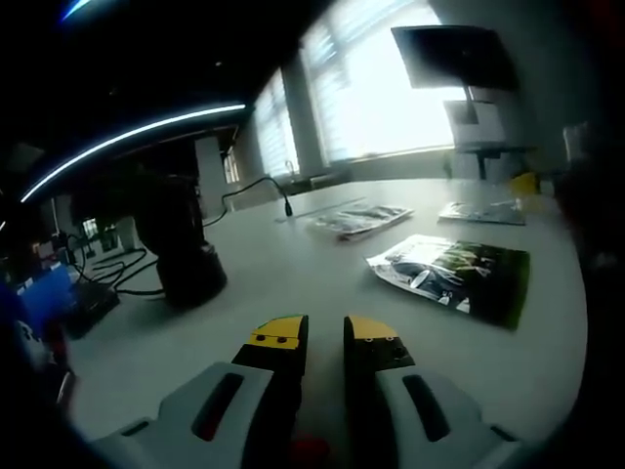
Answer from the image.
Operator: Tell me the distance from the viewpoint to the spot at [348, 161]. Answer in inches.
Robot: about 79.4 inches
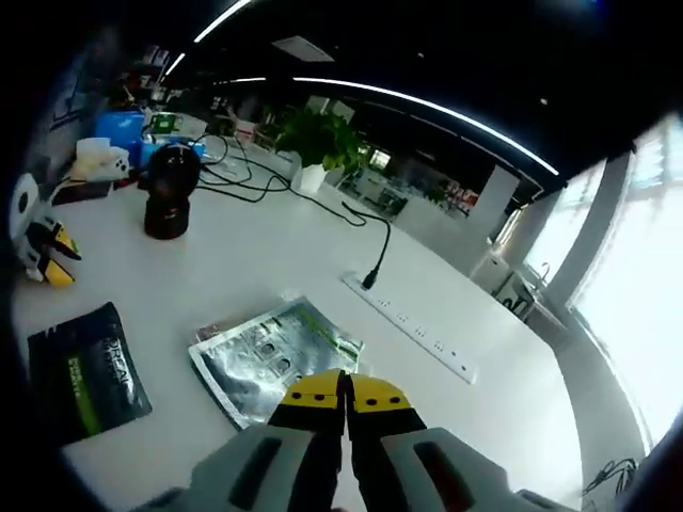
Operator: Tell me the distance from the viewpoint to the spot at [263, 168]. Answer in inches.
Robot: about 33.1 inches
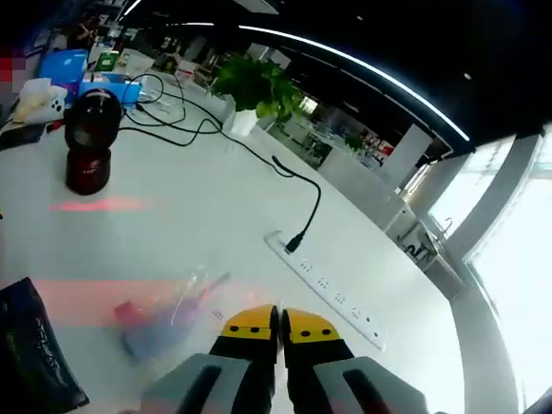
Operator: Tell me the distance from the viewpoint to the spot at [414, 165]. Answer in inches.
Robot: about 159.4 inches
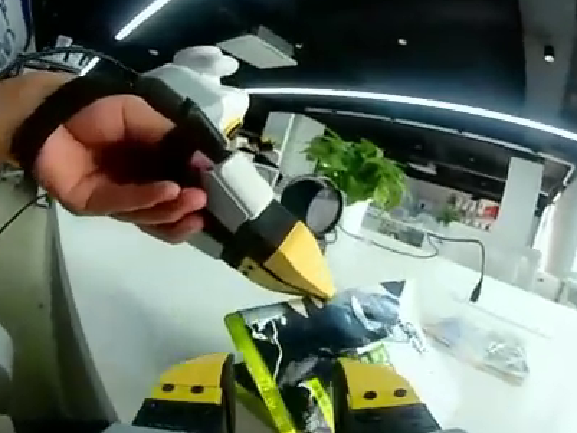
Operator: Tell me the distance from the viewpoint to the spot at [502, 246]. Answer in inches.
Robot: about 39.3 inches
